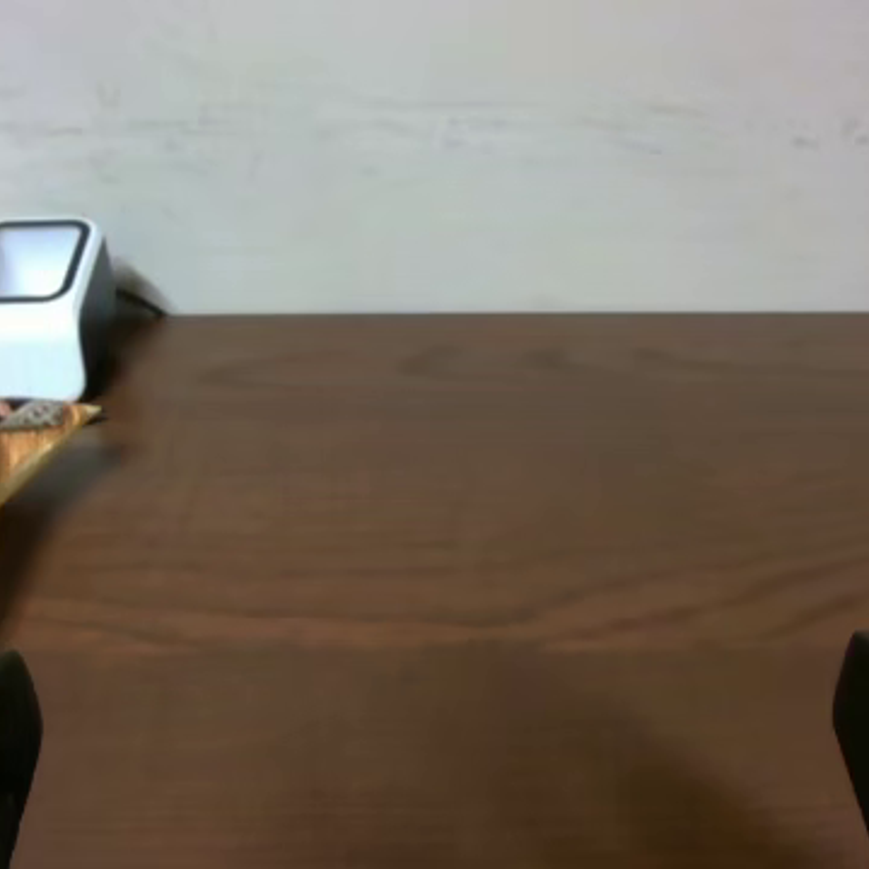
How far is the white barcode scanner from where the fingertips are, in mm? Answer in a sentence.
I estimate 445 millimetres.

